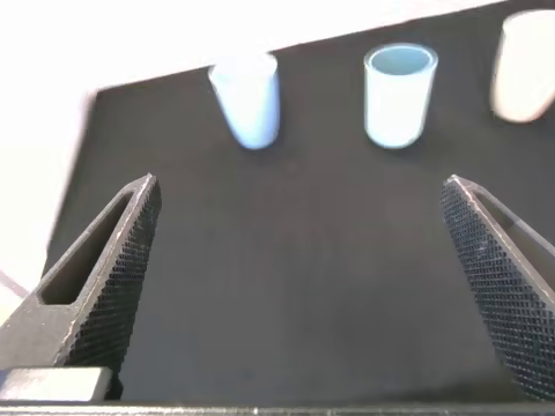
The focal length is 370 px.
Input: Suppose the light blue cup located at (248, 98) slid a tiny bit right within the picture. Would its on-screen distance from the cream-white cup located at (538, 64) grow? Format: JSON
Output: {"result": "no"}
Input: Suppose a tracker confused the two and placed the teal-green cup located at (400, 95) at the cream-white cup located at (538, 64)'s location. In the image, is its error toward the left or right? Format: JSON
Output: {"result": "right"}
Input: If you cut the photo vertically between the light blue cup located at (248, 98) and the teal-green cup located at (400, 95), would the teal-green cup located at (400, 95) be on the right-hand piece? Format: JSON
Output: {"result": "yes"}
